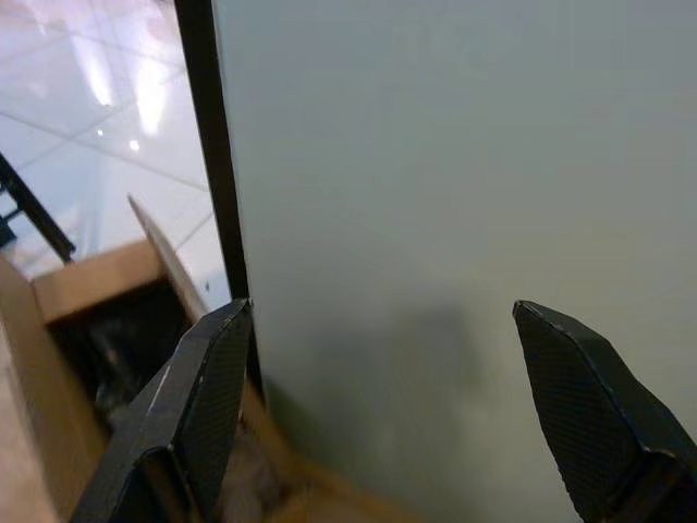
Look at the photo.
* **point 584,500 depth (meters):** 0.082
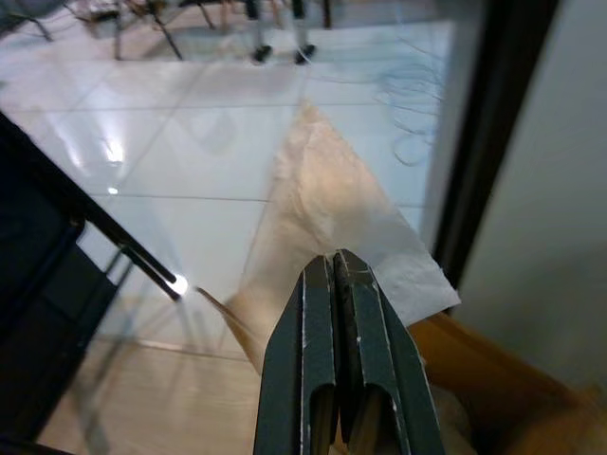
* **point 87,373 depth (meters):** 0.857
